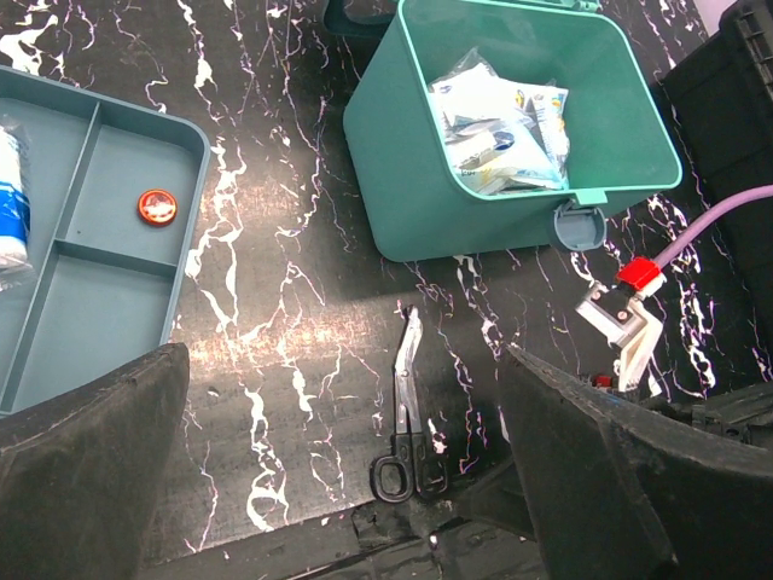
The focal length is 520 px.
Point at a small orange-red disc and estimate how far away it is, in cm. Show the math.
Pixel: (157, 204)
Edge pixels: (138, 207), (176, 207)
Size in pixels = 176 - 138 = 38 px
True size ≈ 2.5 cm
Distance from the camera = focal length · true size / size in pixels = 520 · 2.5 / 38 = 34.2 cm
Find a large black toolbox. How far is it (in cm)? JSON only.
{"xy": [769, 91], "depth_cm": 52.0}
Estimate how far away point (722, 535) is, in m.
0.061
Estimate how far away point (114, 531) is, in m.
0.104
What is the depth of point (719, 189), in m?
0.600
